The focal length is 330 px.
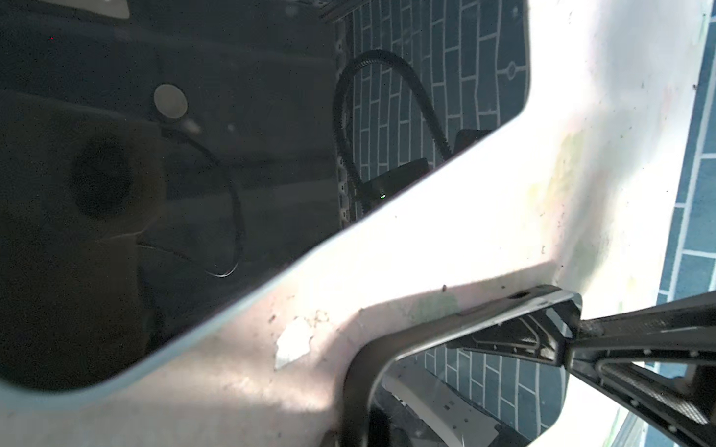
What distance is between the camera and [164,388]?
64 mm

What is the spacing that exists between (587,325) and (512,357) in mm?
43

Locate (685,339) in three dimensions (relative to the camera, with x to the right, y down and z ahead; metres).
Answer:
(0.135, 0.045, 0.129)

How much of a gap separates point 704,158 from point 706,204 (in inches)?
2.30

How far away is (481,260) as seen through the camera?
13.3 centimetres

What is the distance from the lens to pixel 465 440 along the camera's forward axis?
122mm

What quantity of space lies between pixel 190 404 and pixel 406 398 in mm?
58

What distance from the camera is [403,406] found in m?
0.093

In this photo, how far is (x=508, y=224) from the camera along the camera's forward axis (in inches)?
5.68

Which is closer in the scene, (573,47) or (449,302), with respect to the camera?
(449,302)

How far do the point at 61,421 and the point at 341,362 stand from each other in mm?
60

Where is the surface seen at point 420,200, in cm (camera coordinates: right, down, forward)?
(2.0, -0.6, 10.5)

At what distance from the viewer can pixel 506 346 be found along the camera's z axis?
136mm

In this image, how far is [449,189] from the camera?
114 mm

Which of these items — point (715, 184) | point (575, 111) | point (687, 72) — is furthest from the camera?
point (715, 184)

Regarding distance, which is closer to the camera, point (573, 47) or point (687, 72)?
point (573, 47)

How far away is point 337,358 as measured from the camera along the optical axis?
0.091 metres

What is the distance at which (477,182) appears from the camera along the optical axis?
0.124 m

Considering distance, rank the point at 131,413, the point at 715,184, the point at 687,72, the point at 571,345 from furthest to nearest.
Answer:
the point at 715,184
the point at 687,72
the point at 571,345
the point at 131,413

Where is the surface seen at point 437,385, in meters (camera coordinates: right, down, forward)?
(0.027, 0.051, 0.105)

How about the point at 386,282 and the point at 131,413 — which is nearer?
the point at 131,413

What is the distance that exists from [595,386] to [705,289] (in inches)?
19.91

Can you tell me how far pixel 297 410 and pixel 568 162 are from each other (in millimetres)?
178
